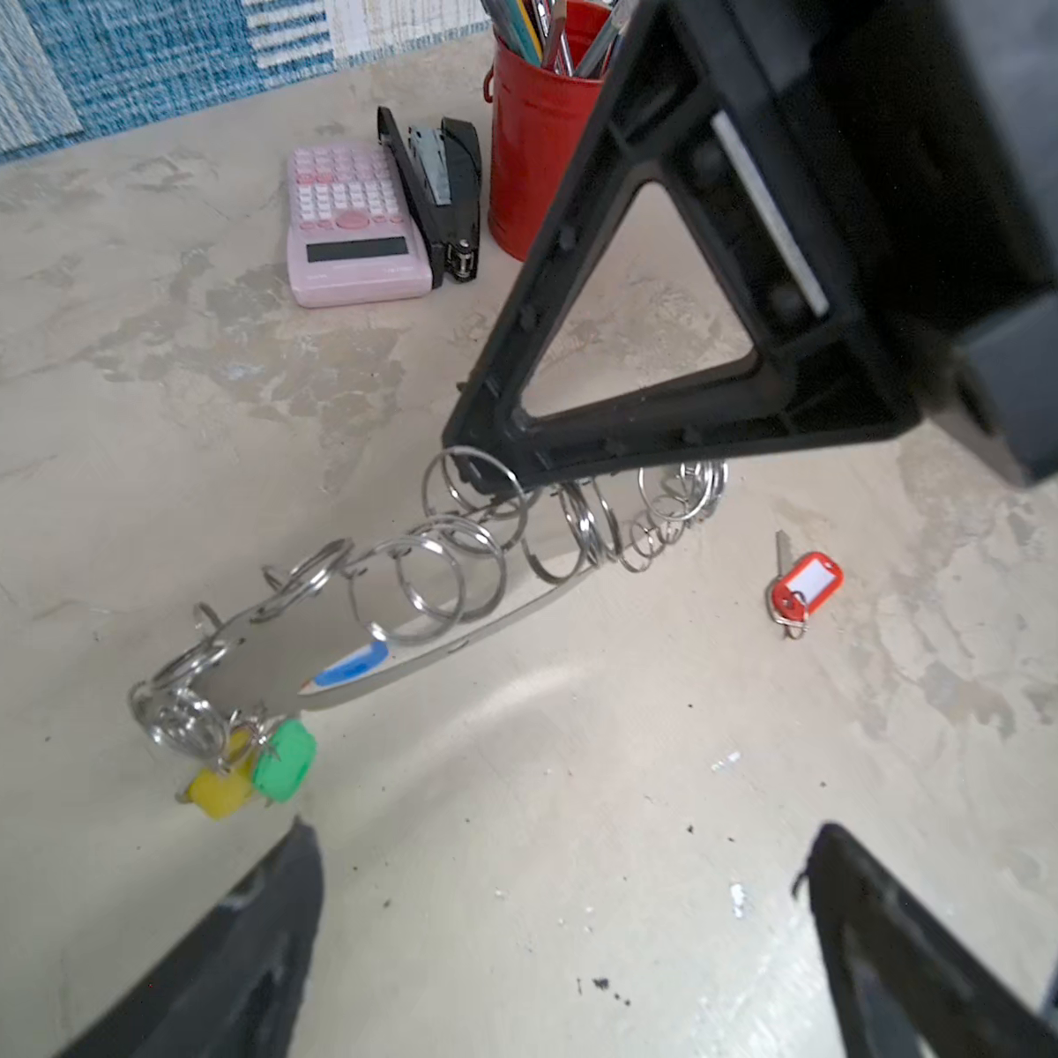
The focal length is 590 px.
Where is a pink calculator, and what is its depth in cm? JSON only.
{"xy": [353, 240], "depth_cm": 38.0}
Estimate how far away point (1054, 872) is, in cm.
26.4
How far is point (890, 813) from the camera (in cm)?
26.6
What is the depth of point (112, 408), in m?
0.315
